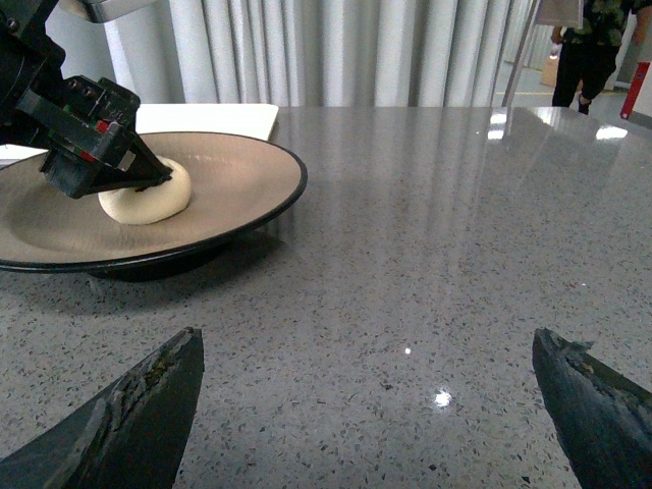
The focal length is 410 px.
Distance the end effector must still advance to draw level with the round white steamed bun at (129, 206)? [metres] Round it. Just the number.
0.19
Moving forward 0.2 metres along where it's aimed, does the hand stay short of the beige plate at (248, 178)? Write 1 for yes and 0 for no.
1
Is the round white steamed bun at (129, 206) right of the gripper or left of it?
left
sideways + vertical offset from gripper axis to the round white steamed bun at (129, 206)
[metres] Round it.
left: 0.15 and down: 0.05
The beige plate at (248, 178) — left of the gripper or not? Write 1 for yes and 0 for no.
1
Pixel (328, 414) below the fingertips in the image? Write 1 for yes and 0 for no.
1
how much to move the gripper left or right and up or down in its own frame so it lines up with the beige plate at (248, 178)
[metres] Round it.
left: 0.07 and down: 0.05
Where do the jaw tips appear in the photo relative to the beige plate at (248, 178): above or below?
below
